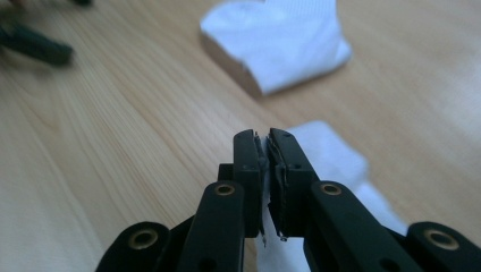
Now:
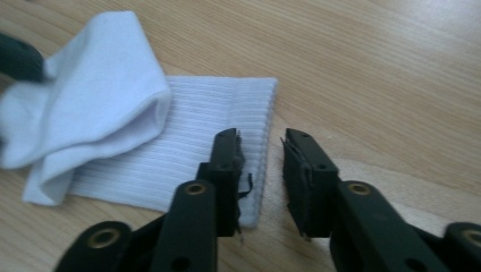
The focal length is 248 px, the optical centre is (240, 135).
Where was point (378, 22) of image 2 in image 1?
out of view
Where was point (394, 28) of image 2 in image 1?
out of view
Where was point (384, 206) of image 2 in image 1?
on the gripper
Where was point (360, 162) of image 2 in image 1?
out of view
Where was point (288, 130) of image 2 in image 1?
on the gripper
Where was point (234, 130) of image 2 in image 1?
on the gripper
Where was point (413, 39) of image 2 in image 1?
out of view
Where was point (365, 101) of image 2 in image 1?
out of view
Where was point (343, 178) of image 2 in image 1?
on the gripper
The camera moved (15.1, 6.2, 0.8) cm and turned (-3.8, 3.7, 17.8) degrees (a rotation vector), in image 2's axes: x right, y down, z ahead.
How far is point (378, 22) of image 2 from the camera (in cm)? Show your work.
Match in image 1: out of view, so can't triangulate
Depth by eye ≈ 14.2 cm
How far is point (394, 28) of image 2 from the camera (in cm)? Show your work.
Match in image 1: out of view, so can't triangulate
Depth by eye ≈ 13.9 cm
